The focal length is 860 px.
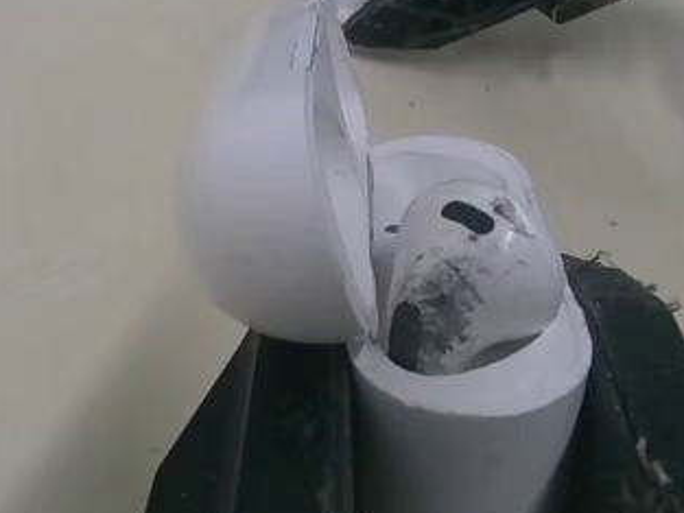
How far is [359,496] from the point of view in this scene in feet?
0.243

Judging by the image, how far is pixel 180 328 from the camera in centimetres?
17.1

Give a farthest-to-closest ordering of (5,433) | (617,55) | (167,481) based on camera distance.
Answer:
(617,55), (5,433), (167,481)

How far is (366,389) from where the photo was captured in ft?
0.219

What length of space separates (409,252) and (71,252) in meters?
0.125

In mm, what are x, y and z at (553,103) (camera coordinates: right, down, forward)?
(69, -50, 275)

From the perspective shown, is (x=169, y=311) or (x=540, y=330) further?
(x=169, y=311)

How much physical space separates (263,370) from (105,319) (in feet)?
0.355

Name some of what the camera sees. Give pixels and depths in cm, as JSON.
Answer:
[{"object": "earbud case", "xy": [457, 446], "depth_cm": 6.5}, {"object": "lid", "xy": [258, 204], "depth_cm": 6.3}]

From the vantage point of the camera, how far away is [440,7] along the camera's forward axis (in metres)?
0.256

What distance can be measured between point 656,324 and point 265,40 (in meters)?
0.041

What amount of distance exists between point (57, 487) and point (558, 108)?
0.197 meters

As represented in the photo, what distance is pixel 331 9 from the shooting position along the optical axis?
8.2cm

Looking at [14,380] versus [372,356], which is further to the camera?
[14,380]

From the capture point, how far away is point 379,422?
6.7 centimetres

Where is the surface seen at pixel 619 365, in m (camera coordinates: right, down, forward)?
(0.022, 0.009, 0.067)

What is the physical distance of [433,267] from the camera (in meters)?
0.067

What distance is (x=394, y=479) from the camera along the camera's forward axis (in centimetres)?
7.0
